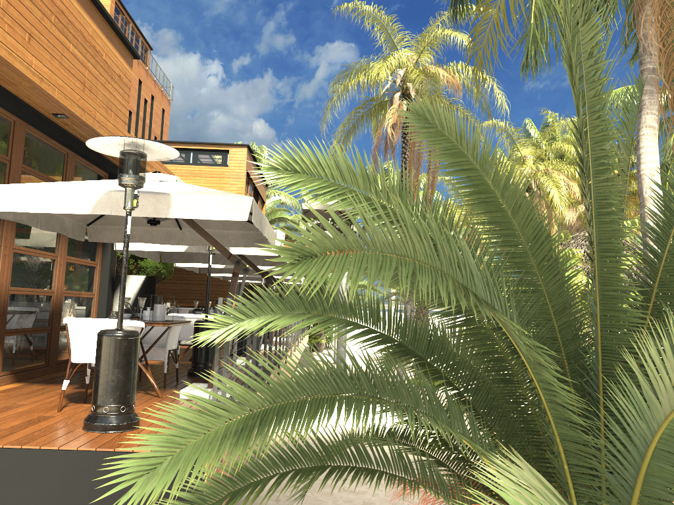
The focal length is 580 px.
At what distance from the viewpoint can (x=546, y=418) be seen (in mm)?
3408

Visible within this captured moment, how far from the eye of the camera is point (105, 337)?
4286 mm

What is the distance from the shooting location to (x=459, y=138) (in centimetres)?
421

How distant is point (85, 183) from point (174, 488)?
3.95 meters

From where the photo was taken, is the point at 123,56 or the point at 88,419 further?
the point at 123,56

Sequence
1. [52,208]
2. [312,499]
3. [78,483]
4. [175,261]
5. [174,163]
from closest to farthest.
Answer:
[78,483] < [52,208] < [312,499] < [175,261] < [174,163]

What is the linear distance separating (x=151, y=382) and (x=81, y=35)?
14.9 feet

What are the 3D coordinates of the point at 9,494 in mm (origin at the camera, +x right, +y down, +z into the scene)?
(-2068, 1602, 3686)

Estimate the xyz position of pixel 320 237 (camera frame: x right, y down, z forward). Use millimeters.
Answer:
(-59, -13, 2036)

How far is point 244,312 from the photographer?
158 inches

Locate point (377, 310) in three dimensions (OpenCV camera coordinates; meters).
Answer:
(0.27, 0.46, 3.89)

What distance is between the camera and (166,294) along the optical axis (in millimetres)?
21871

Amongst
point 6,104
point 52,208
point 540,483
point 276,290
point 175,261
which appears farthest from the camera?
point 276,290

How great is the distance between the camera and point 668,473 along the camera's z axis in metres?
2.57

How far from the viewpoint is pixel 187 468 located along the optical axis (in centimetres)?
237

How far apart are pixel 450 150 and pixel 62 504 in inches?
138

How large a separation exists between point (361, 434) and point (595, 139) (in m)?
3.19

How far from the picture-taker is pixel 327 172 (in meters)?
3.45

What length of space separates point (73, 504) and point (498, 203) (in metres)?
3.39

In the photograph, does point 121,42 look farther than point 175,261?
No

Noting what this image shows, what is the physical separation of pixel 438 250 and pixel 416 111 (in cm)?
224

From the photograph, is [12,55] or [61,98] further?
[61,98]

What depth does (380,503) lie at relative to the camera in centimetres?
865
